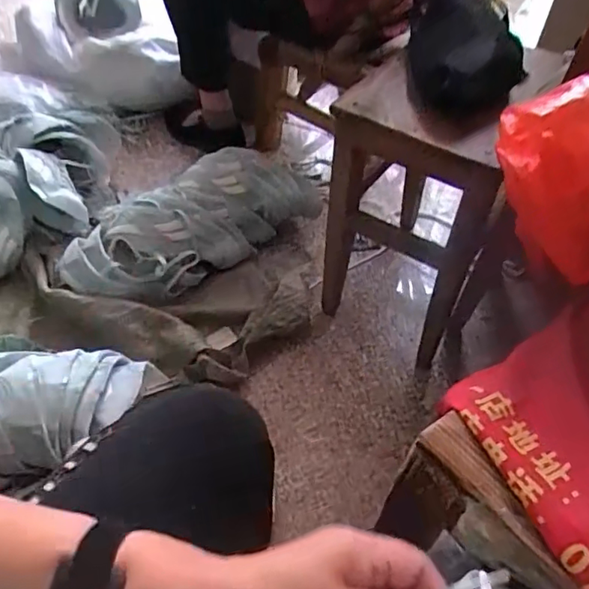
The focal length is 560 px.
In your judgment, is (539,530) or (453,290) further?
(453,290)

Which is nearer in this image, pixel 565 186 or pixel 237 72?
pixel 565 186

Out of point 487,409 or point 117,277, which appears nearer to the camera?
point 487,409

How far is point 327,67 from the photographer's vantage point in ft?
3.495

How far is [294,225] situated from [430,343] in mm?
368

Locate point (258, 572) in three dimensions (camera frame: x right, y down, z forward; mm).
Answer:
(-19, 144, 289)

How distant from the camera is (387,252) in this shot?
1110 millimetres

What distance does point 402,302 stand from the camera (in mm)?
1031

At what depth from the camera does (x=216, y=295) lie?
3.333 feet

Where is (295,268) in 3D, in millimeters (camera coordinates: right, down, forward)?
(2, -49, 1057)

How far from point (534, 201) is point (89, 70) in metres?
1.277

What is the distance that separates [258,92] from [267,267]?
0.436 meters

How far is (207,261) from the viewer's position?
1.034 metres

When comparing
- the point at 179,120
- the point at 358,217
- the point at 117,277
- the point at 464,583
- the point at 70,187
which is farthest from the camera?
the point at 179,120

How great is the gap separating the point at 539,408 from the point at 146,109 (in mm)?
1306

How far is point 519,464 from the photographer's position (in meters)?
0.354

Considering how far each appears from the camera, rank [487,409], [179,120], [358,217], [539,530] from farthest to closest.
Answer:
[179,120]
[358,217]
[487,409]
[539,530]

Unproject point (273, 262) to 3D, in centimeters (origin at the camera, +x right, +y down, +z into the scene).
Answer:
(-4.1, -6.1, 107.4)

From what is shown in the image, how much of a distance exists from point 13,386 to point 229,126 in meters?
0.879

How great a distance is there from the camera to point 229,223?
1.055m

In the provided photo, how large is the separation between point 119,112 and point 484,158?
43.44 inches

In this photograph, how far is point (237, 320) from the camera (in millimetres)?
1000

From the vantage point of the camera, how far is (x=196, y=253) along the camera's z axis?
101.1 cm
